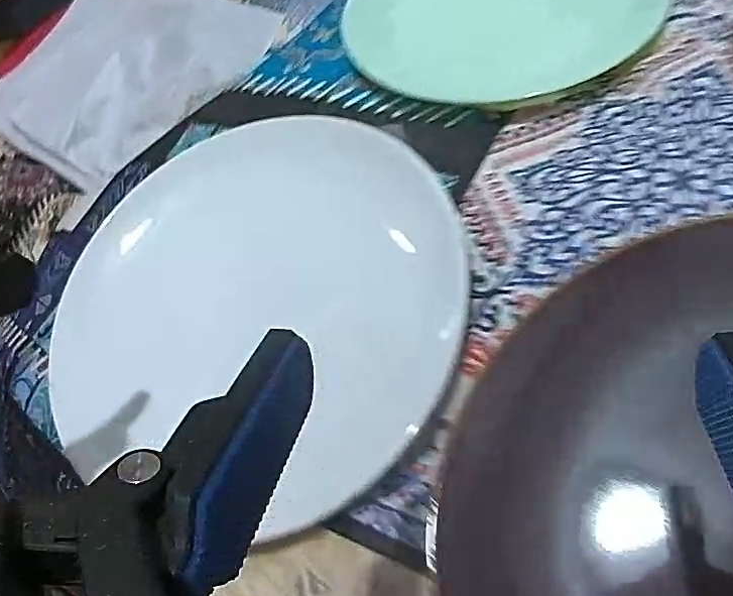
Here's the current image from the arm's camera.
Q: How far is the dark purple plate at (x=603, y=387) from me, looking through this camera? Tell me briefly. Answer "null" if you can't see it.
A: Looks like 0.18 m.
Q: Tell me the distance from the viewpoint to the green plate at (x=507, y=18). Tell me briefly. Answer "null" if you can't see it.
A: About 0.31 m from the camera.
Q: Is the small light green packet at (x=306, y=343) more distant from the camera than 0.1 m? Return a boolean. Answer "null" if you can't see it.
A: null
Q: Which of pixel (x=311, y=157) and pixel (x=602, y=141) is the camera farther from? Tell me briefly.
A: Pixel (x=311, y=157) is the more distant one.
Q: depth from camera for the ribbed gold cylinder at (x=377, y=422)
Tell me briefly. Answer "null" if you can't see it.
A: null
